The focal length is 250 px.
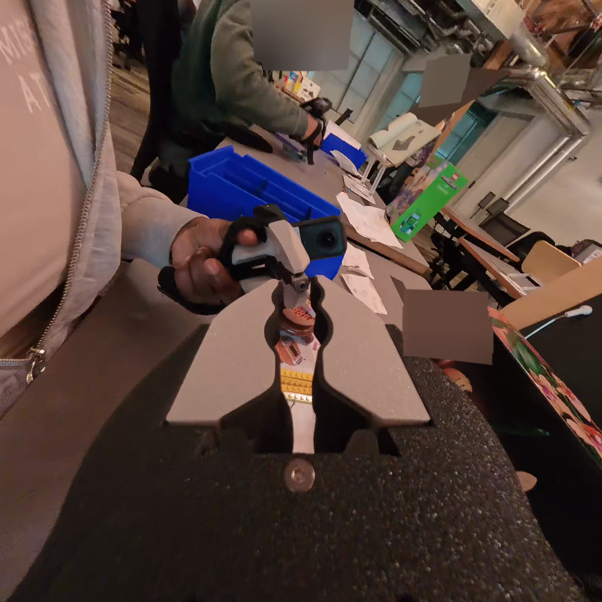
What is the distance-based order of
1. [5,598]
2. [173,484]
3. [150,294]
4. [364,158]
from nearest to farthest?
[173,484]
[5,598]
[150,294]
[364,158]

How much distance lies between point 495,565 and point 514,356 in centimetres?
25.1

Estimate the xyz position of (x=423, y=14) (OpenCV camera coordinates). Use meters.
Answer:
(2.030, -4.743, 4.178)

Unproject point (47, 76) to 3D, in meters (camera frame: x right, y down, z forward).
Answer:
(-0.149, -0.131, 0.148)

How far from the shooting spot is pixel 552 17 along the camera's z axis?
10.728 feet

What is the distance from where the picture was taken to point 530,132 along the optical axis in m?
4.51

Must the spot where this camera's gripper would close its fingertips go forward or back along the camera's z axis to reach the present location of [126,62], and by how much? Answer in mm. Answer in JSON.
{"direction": "forward", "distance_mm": 3079}

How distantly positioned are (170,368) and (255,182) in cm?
57.0

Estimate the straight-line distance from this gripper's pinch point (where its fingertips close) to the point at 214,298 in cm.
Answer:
10.0

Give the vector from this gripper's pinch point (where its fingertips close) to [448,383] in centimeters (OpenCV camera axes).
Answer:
(4.4, 3.4, -7.1)

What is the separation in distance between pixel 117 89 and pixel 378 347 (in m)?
3.84

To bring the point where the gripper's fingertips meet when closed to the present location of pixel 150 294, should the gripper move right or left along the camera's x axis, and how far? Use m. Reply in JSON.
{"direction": "left", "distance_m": 0.187}

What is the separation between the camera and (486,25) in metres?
3.32

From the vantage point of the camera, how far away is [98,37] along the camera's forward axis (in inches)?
5.99

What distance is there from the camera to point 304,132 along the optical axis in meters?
0.86

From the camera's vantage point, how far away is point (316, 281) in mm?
121

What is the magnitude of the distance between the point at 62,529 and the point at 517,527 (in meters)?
0.08

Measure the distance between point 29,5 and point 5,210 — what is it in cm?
10.5

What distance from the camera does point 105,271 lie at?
8.76 inches

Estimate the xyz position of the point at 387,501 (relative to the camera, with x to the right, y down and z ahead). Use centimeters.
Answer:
(1.6, 3.6, 4.6)

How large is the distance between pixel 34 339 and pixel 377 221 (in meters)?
0.89

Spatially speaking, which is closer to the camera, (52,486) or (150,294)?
(52,486)

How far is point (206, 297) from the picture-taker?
0.705 feet

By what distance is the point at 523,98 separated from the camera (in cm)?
449.1

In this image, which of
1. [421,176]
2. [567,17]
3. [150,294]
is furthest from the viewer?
[567,17]

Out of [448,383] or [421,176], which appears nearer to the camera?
[448,383]

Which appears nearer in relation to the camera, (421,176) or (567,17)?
(421,176)
